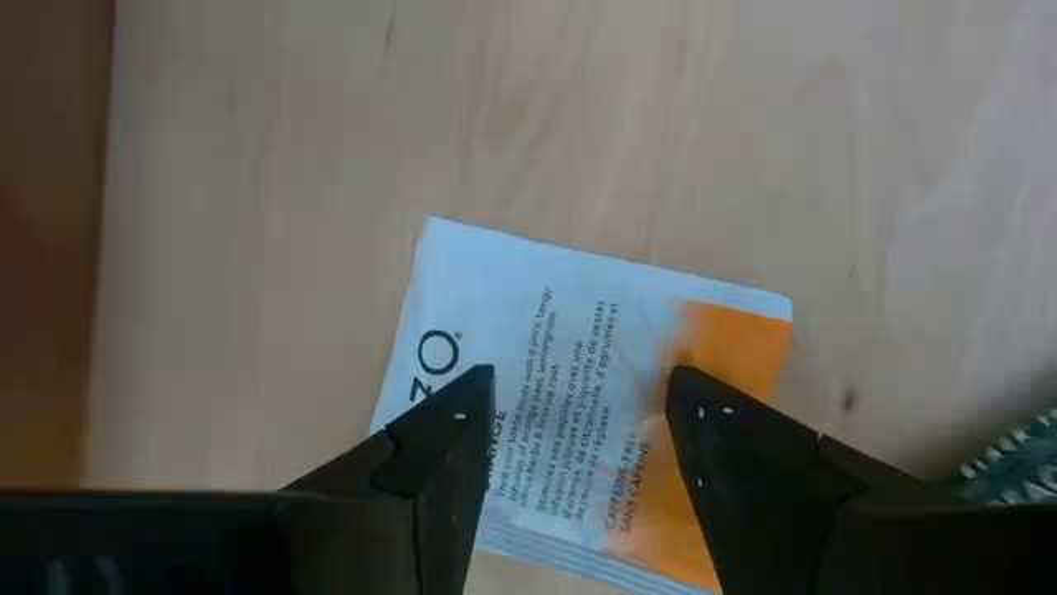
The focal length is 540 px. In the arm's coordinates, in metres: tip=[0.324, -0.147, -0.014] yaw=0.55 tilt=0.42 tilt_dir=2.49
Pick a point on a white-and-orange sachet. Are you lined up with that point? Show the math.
White-and-orange sachet: pixel (580, 425)
Where the gripper would land: (582, 395)
Offset right in the image ≈ 0.000 m
Offset up in the image ≈ -0.005 m
Image right, in the arm's axes = (cos(yaw), sin(yaw)) = (cos(0.55), sin(0.55)) = (0.853, 0.523)
Image up, in the arm's axes = (-sin(yaw), cos(yaw)) = (-0.523, 0.853)
Move = offset right · image right + offset up · image up = 0.000 · (0.853, 0.523) + (-0.005) · (-0.523, 0.853) = (0.003, -0.004) m
Goal = tip + move = (0.324, -0.147) + (0.003, -0.004) = (0.327, -0.151) m
Distance to move = √(0.003² + (-0.004)²) = 0.005 m
Lined up (within 0.02 m)? 0.005 < 0.02, so yes
